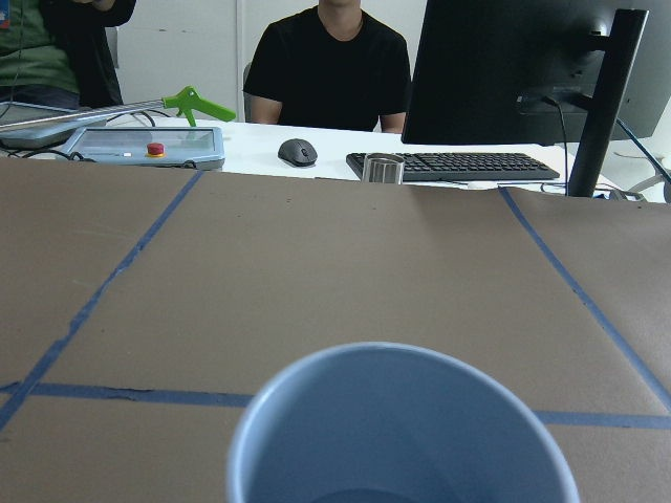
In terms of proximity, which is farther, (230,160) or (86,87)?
(86,87)

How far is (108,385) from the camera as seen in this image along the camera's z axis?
290mm

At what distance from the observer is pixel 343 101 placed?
1.45m

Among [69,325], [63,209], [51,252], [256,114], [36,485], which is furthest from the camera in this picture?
[256,114]

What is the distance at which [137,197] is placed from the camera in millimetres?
547

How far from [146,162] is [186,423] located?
27.56 inches

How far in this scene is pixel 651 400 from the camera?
0.31 meters

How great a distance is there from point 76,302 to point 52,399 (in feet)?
0.34

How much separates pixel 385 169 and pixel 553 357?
15.17 inches

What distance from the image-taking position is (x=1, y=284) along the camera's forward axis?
37.7cm

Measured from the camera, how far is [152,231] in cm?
47.7

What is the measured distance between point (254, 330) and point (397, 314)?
11.1cm

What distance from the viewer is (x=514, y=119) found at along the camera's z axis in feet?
2.38

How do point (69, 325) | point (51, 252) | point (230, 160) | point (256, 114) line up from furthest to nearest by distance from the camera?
point (256, 114)
point (230, 160)
point (51, 252)
point (69, 325)

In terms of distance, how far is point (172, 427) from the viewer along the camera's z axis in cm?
26.6

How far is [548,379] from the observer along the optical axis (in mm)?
322

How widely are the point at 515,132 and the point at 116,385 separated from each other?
2.154 ft

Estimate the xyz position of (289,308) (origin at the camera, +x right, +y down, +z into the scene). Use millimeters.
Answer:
(-36, 46, 376)

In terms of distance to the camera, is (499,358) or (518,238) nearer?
(499,358)

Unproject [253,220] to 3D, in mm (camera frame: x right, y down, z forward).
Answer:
(-89, -31, 515)

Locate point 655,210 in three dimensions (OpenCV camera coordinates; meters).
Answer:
(0.417, -0.052, 0.632)

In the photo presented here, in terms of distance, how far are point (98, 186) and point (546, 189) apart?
811 millimetres

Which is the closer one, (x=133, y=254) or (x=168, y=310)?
(x=168, y=310)
